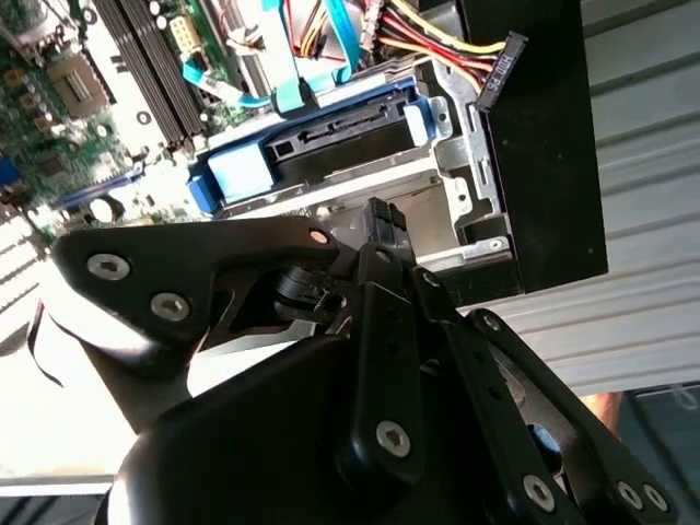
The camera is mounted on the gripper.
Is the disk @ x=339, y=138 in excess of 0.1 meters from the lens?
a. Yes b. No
a. Yes
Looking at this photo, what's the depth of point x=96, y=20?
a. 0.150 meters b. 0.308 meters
b. 0.308 meters
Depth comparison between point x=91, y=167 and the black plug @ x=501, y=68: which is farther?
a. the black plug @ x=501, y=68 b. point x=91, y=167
b. point x=91, y=167
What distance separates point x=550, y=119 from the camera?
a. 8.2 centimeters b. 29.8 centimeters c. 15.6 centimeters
c. 15.6 centimeters
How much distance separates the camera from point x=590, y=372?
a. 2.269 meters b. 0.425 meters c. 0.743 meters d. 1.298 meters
b. 0.425 meters
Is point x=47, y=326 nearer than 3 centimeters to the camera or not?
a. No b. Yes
a. No
